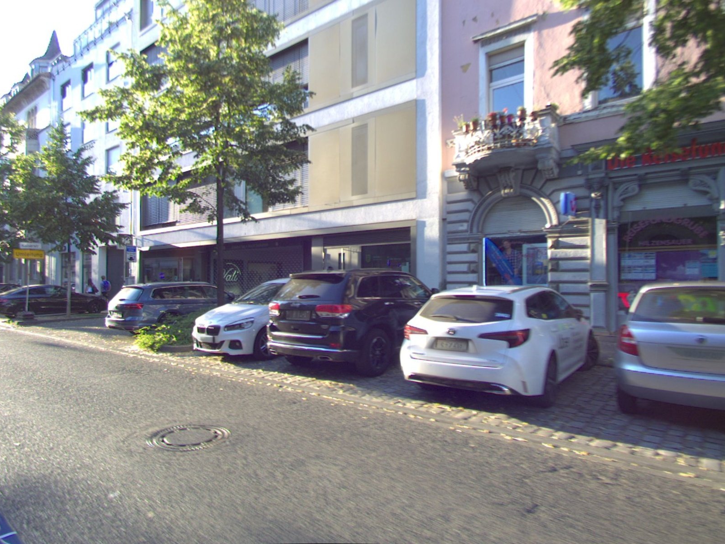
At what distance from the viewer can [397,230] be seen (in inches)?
558

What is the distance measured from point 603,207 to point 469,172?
3.24m

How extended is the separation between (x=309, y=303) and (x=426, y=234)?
23.3ft

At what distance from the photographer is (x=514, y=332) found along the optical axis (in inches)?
202

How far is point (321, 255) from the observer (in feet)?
52.5

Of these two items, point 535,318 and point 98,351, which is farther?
point 98,351

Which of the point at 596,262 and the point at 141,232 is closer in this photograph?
the point at 596,262

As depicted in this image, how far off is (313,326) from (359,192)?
8.57m

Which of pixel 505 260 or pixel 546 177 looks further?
pixel 505 260

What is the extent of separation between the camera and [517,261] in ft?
41.6

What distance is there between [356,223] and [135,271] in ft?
49.7

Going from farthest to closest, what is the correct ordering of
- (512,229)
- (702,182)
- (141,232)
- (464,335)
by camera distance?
1. (141,232)
2. (512,229)
3. (702,182)
4. (464,335)

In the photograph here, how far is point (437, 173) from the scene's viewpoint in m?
13.2

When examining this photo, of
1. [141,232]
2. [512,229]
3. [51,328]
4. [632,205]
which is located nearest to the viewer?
[632,205]

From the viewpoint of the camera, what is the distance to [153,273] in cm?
4942

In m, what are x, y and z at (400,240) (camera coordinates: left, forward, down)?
(-1.16, 14.10, -0.93)

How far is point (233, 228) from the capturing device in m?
18.9

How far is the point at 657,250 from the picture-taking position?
11.0 metres

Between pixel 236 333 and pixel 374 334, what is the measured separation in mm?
2715

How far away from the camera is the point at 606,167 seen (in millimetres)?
10797

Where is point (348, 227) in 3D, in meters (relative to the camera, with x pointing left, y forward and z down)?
(0.47, 15.07, -1.43)

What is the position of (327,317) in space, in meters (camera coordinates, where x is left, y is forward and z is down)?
(0.53, 6.78, 0.67)

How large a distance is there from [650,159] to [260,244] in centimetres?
1369
